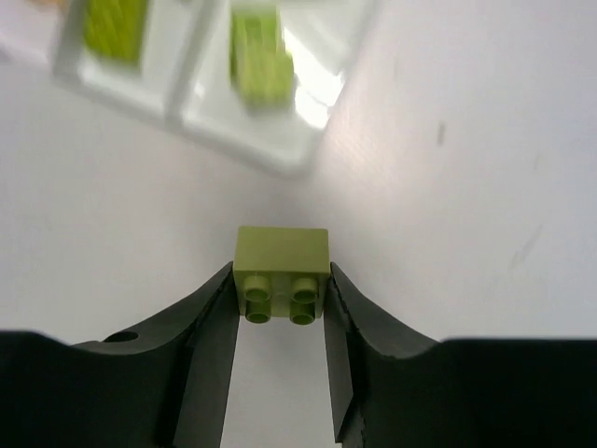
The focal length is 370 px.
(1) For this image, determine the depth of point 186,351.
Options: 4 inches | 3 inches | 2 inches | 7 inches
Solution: 3 inches
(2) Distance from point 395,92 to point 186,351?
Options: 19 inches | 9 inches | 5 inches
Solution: 9 inches
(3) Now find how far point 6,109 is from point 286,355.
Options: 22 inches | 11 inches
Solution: 11 inches
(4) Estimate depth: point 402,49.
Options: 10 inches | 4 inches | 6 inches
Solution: 10 inches
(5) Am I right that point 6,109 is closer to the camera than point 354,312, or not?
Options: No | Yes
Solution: No
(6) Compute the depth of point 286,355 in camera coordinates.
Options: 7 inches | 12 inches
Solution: 12 inches
